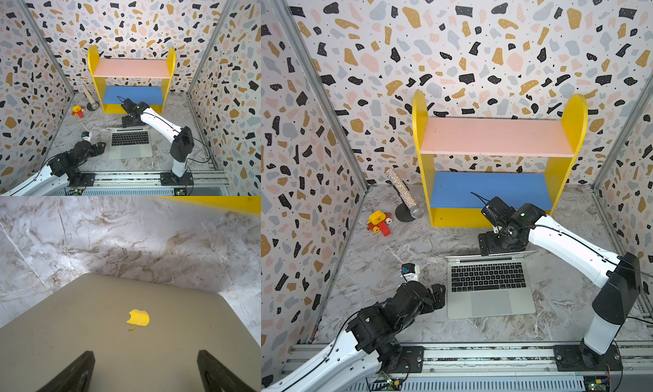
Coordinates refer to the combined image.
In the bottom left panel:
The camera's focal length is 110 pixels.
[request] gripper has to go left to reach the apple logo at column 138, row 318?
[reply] yes
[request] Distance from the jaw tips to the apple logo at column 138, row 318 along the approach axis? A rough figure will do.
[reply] about 5 centimetres
